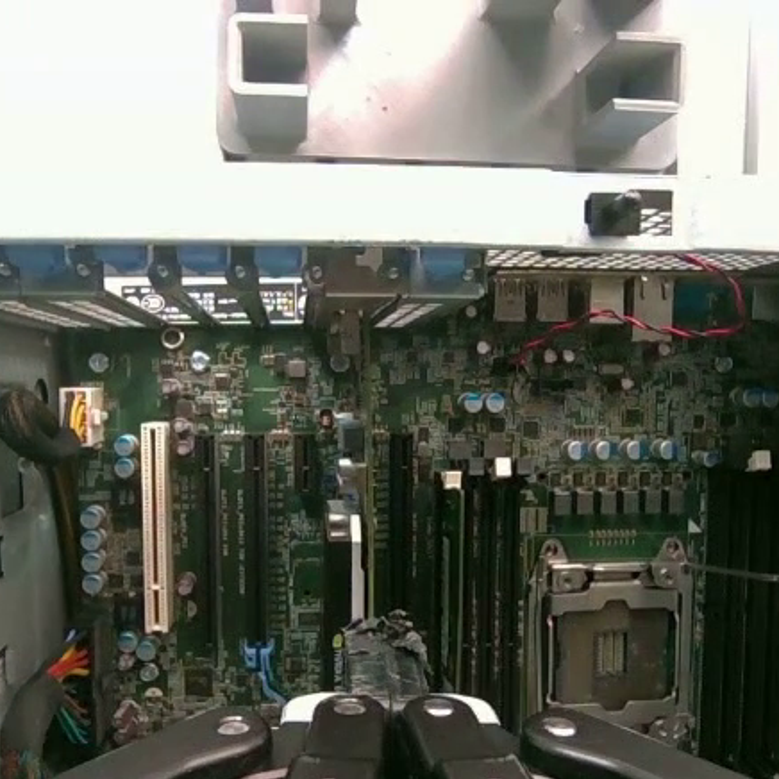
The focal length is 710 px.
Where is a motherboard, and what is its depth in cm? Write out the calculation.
Position in the image: (488, 477)
Edge pixels: (80, 512), (705, 506)
Size in pixels = sqrt((705 - 80)^2 + (512 - 506)^2) = 625 px
Real size ≈ 27.2 cm
Depth = focal length * real size / size in pixels = 710 * 27.2 / 625 = 30.9 cm
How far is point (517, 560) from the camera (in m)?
0.307
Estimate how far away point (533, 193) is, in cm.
15.0
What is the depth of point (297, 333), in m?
0.297
